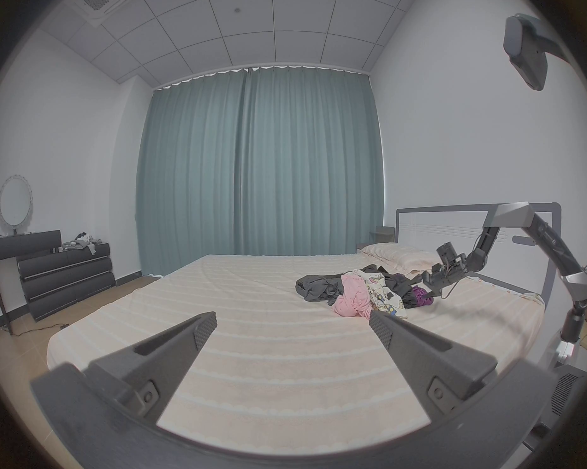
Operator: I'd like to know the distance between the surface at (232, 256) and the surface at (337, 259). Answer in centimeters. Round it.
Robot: 95 cm.
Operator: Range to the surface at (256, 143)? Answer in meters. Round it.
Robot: 1.72 m.
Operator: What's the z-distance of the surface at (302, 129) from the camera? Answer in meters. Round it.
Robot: 1.73 m.
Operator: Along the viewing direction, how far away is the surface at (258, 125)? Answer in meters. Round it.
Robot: 1.69 m.
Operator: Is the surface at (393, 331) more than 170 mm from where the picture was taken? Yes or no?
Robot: No.
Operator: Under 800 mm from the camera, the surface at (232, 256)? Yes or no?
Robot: No.
